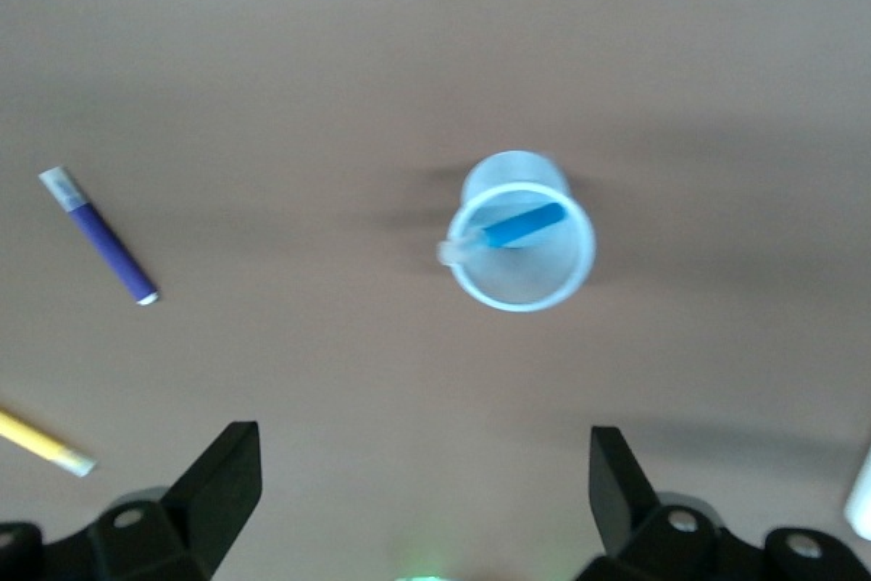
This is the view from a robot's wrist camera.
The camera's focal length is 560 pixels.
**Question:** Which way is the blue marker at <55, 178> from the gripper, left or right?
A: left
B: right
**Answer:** A

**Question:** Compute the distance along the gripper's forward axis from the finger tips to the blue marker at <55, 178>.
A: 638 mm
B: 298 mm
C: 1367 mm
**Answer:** B

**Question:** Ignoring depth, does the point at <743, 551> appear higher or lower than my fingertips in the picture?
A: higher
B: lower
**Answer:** B

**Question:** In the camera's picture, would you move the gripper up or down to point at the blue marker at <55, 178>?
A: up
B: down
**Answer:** A

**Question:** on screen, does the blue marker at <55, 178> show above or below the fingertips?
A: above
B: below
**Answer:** A

